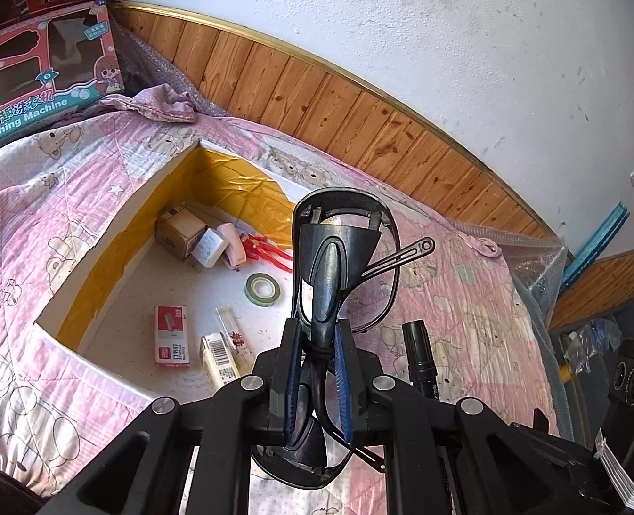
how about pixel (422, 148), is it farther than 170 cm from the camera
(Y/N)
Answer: N.
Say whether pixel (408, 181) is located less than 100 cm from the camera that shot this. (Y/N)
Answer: Y.
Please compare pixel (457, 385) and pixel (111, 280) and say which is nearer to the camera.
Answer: pixel (111, 280)
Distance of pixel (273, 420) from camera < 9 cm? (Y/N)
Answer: Y.
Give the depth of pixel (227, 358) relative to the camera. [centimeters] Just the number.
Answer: 26.0
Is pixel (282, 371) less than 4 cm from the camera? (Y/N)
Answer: N.
